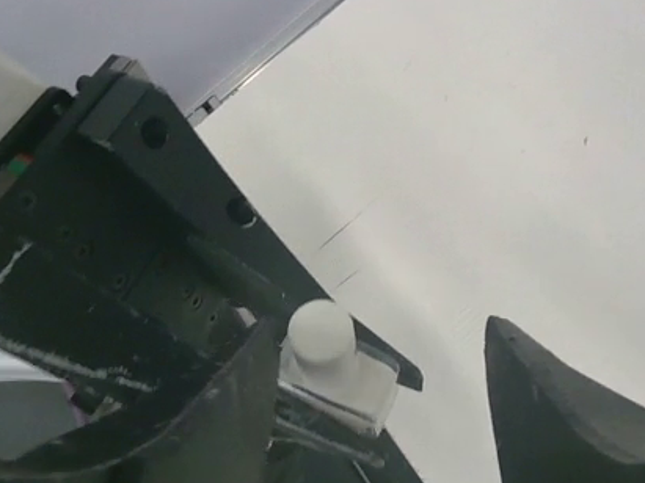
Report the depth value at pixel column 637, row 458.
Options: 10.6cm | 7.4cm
7.4cm
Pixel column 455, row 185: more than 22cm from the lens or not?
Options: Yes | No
Yes
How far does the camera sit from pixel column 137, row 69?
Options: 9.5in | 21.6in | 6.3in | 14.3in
6.3in
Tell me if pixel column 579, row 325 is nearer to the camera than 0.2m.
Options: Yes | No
No
